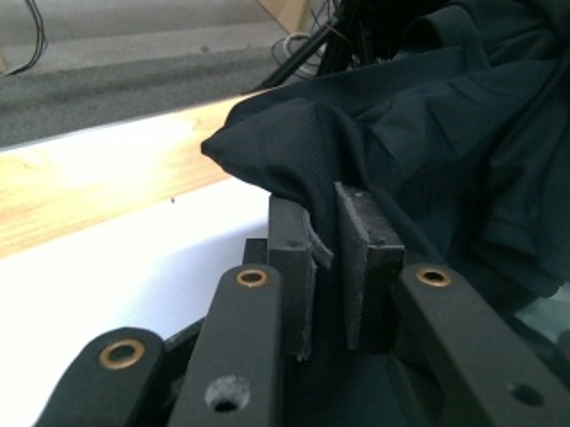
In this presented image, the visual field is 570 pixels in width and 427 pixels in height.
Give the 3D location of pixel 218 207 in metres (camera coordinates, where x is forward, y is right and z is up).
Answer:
(0.274, -0.048, 0.004)

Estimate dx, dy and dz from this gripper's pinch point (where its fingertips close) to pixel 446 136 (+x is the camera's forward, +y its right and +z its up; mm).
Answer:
(53, 60, 35)

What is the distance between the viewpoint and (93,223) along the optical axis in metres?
0.265

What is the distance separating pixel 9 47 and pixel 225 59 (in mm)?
773

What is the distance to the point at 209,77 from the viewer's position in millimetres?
1510

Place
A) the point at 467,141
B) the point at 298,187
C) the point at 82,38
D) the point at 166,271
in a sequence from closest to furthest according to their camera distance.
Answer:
the point at 298,187 → the point at 467,141 → the point at 166,271 → the point at 82,38

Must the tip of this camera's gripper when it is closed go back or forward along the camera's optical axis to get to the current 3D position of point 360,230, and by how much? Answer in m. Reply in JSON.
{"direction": "back", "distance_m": 0.024}

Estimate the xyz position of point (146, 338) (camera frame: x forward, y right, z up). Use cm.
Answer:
(6.3, -2.3, -2.1)

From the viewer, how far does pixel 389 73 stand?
18.2 centimetres

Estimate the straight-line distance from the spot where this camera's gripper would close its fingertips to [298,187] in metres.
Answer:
0.010

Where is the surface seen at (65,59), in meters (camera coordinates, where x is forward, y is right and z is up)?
(1.377, -0.798, 0.559)

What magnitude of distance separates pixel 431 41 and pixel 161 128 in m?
0.225

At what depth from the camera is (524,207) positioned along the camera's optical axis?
18.9cm

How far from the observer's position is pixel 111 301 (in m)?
0.219

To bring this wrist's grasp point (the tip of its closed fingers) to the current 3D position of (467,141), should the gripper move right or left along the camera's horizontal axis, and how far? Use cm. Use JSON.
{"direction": "right", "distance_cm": 7.1}

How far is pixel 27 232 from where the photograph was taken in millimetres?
251

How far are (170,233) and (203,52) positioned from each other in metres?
1.528

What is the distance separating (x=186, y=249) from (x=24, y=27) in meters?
1.539

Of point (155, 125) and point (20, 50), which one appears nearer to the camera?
point (155, 125)

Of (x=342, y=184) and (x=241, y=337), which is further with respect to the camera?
(x=342, y=184)

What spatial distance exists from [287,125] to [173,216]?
6.36 inches

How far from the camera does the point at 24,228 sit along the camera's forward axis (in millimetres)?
252

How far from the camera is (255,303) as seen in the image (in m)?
0.068

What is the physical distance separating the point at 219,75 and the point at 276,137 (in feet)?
5.024

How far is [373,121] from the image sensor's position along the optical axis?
16.1cm

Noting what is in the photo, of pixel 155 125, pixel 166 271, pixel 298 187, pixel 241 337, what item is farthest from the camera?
pixel 155 125

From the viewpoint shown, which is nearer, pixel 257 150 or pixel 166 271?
pixel 257 150
